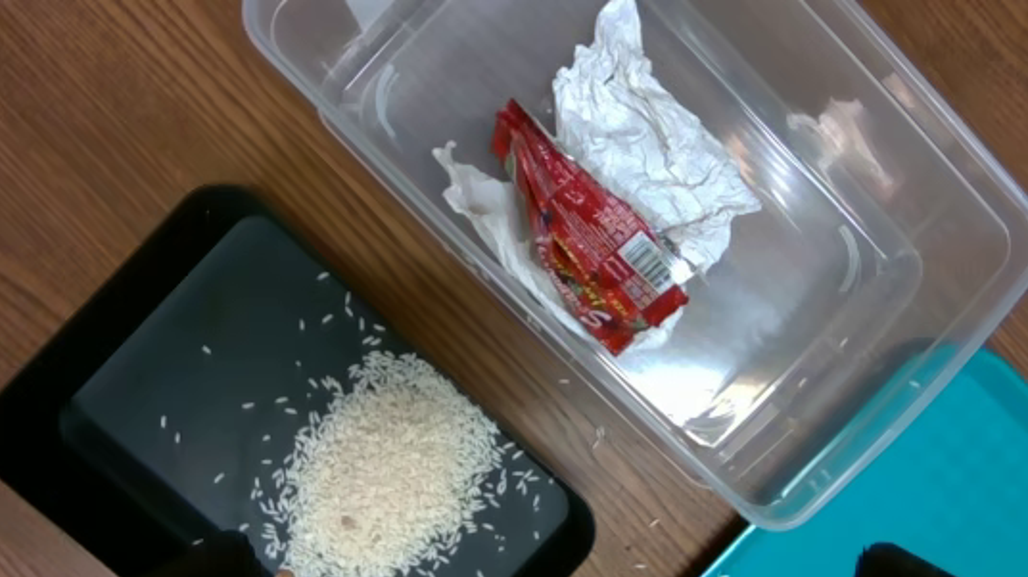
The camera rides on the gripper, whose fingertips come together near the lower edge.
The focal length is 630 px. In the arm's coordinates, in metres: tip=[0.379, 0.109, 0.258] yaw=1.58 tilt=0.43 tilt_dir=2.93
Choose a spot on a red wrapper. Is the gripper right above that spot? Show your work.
Red wrapper: pixel (605, 257)
Where the gripper would land: (509, 388)
Gap right in the image ≈ 0.046 m
Gap up in the image ≈ 0.071 m
Image right, in the arm's axes = (cos(yaw), sin(yaw)) = (cos(1.58), sin(1.58)) = (-0.009, 1.000)
Image up, in the arm's axes = (-sin(yaw), cos(yaw)) = (-1.000, -0.009)
Move = gap right × image right + gap up × image up = 0.046 × (-0.009, 1.000) + 0.071 × (-1.000, -0.009) = (-0.071, 0.045) m
New position = tip + move = (0.379, 0.109) + (-0.071, 0.045) = (0.308, 0.154) m
Length of the move = √((-0.071)² + 0.045²) = 0.084 m
Lined up (within 0.02 m)? 0.084 ≥ 0.02, so no
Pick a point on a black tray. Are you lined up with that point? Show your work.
Black tray: pixel (183, 346)
Where the gripper would land: (509, 388)
Gap right in the image ≈ -0.180 m
Gap up in the image ≈ 0.023 m
Image right, in the arm's axes = (cos(yaw), sin(yaw)) = (cos(1.58), sin(1.58)) = (-0.009, 1.000)
Image up, in the arm's axes = (-sin(yaw), cos(yaw)) = (-1.000, -0.009)
Move = gap right × image right + gap up × image up = -0.180 × (-0.009, 1.000) + 0.023 × (-1.000, -0.009) = (-0.021, -0.180) m
New position = tip + move = (0.379, 0.109) + (-0.021, -0.180) = (0.358, -0.071) m
Length of the move = √((-0.021)² + (-0.180)²) = 0.181 m
Lined up (within 0.02 m)? 0.181 ≥ 0.02, so no
